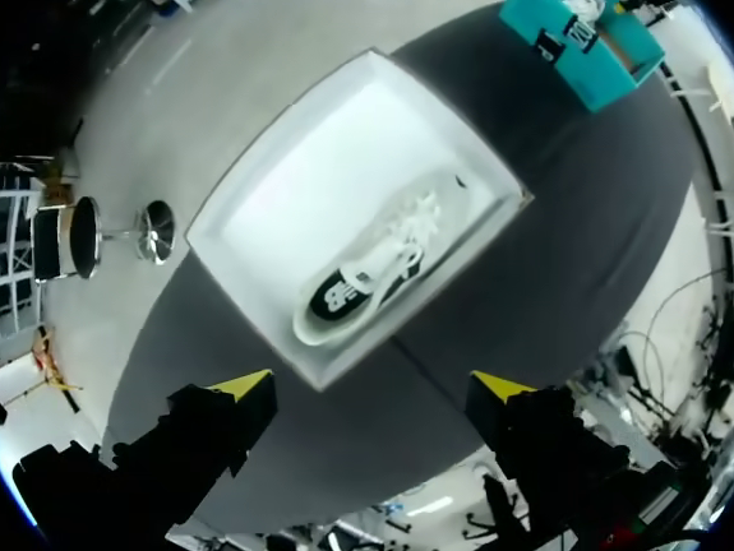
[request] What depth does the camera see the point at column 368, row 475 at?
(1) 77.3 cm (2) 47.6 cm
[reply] 2
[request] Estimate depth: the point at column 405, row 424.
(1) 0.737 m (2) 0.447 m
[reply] 2
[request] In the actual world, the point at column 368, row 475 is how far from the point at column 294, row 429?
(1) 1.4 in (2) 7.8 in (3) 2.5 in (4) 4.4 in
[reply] 2
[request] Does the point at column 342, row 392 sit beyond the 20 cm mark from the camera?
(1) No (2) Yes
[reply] 2
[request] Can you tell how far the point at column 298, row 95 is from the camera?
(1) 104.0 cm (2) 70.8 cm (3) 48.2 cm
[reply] 1
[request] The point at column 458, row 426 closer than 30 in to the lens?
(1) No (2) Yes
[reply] 2
